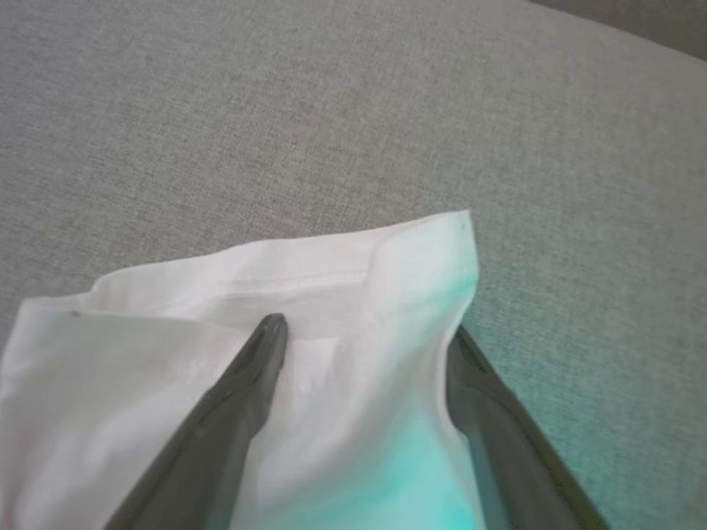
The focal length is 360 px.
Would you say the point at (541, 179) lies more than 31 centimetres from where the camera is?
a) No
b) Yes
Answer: a)
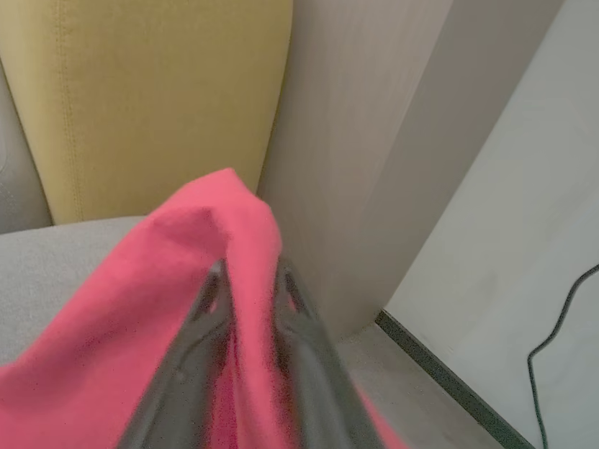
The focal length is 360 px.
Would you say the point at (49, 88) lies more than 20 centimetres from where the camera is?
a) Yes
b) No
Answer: a)
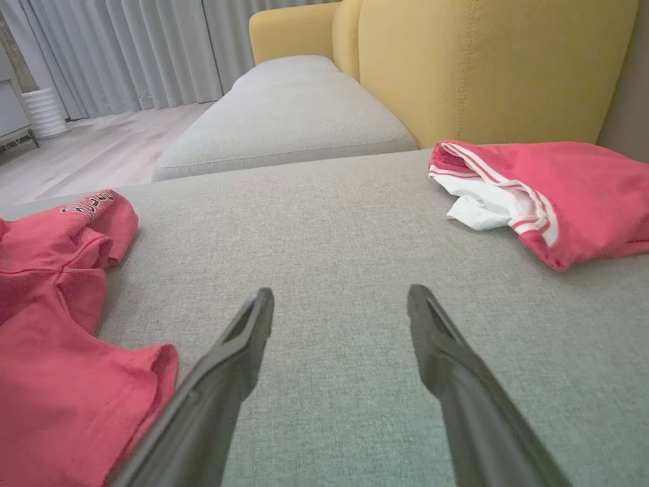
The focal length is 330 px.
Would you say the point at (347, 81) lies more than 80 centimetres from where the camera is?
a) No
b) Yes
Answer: b)
